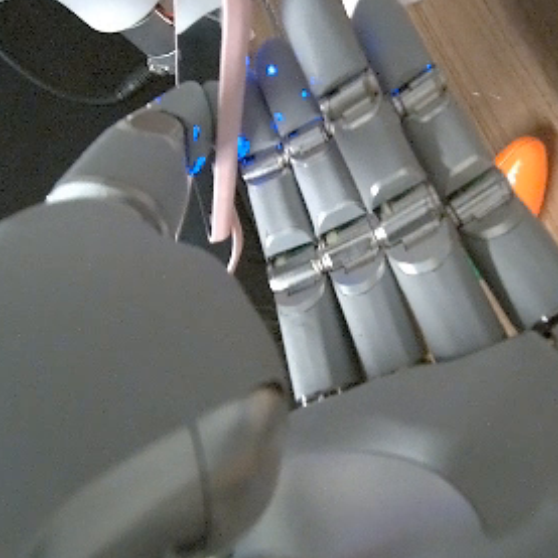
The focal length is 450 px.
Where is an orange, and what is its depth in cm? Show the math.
Location: (524, 172)
Endpoints: (511, 141), (546, 193)
Apparent size = √((546 - 511)² + (193 - 141)²) = 63 px
Actual size ≈ 3.1 cm
Distance = focal length · actual size / apparent size = 450 · 3.1 / 63 = 22.1 cm
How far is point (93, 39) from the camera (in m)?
0.827
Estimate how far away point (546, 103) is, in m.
0.227
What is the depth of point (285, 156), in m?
0.114
